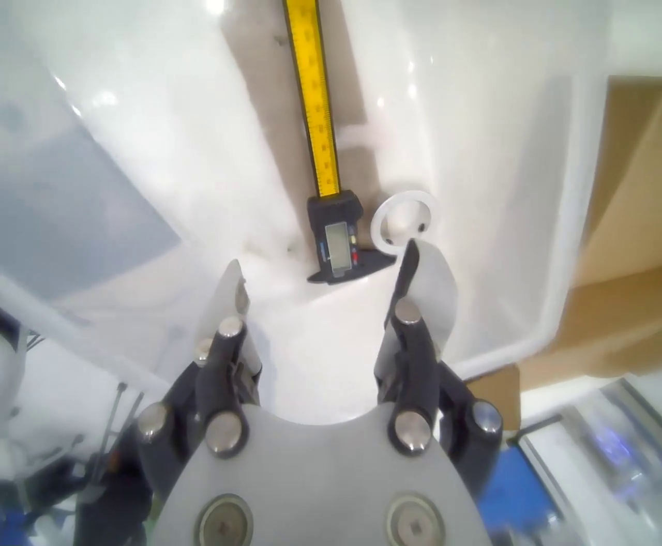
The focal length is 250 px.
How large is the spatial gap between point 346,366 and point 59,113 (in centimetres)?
32.0

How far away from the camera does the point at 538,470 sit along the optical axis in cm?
288.4

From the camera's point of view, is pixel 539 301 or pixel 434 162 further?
pixel 434 162

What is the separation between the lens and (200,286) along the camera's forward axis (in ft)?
0.594

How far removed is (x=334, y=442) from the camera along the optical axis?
0.185 ft

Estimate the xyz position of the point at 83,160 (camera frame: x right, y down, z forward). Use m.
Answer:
(-0.127, -0.055, 0.124)

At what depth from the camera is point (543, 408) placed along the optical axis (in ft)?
1.676

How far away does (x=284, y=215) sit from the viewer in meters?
0.174

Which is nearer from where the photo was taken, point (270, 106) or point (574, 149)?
point (270, 106)

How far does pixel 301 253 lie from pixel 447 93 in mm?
140

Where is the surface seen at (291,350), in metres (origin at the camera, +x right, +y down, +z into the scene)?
(-0.035, 0.093, 0.266)

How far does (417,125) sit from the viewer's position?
0.149m

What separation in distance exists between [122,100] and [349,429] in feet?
0.594

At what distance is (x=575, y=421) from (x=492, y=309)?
15.818 ft

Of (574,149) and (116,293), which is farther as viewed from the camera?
(574,149)

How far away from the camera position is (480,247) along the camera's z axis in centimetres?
21.3

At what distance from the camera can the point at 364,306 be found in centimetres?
24.1

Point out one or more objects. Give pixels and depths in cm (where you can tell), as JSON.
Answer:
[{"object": "white ring", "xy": [407, 196]}, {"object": "clear tray", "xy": [491, 130]}, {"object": "caliper", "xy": [323, 145], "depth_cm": 14.0}]
